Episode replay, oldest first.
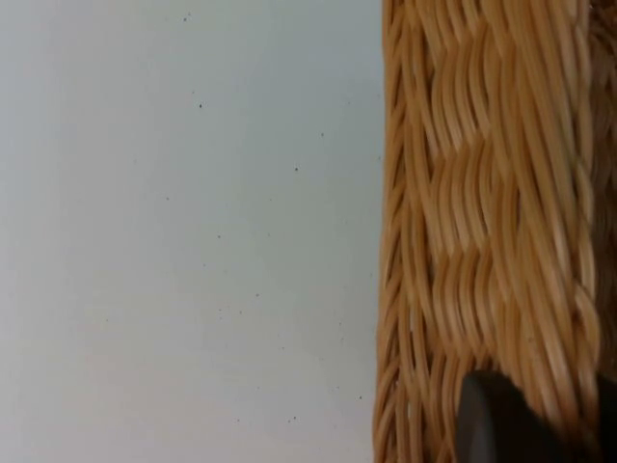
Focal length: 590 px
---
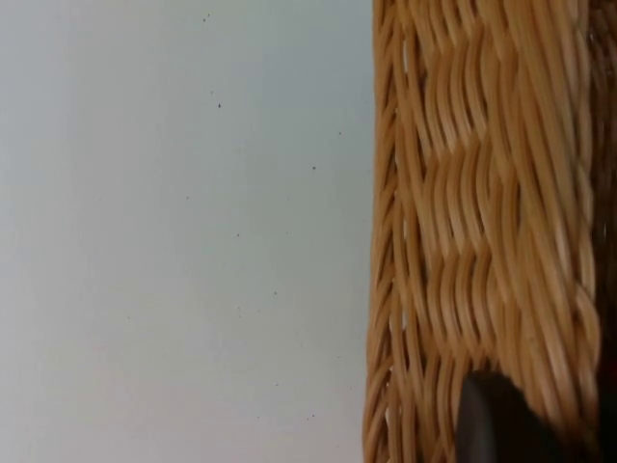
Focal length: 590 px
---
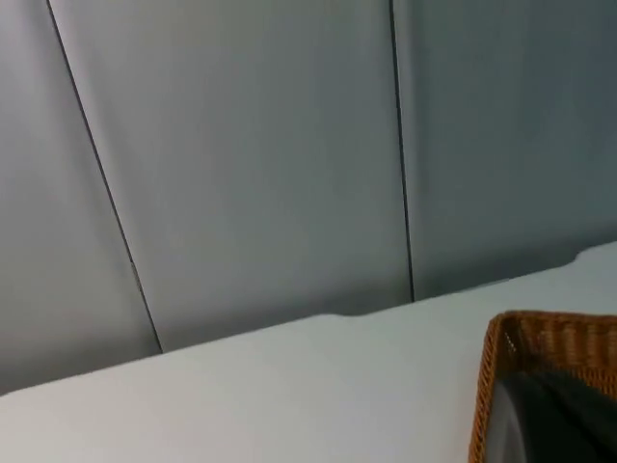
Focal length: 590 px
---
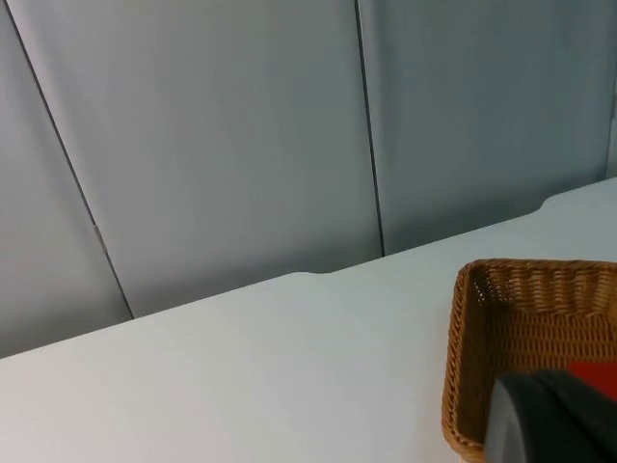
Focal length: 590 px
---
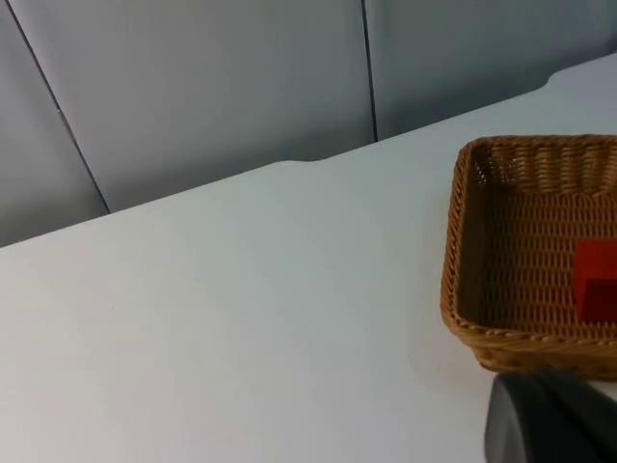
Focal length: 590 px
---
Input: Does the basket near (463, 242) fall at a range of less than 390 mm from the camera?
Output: no
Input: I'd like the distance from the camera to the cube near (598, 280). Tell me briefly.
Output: It's 501 mm away.
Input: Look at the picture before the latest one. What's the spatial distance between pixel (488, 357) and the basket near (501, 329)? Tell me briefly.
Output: Estimated: 50 mm.
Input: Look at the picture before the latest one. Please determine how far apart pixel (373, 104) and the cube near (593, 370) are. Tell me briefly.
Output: Roughly 433 mm.
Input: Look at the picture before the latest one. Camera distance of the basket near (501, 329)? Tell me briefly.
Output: Around 684 mm.
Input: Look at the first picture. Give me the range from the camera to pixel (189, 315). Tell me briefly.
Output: Roughly 241 mm.
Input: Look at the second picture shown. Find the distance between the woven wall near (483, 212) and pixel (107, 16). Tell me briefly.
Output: 194 mm
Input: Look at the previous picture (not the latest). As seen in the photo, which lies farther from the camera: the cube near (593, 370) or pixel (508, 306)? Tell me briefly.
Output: Pixel (508, 306) lies farther out.
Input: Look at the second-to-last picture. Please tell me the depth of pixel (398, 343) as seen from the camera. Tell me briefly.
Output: Estimated at 703 mm.
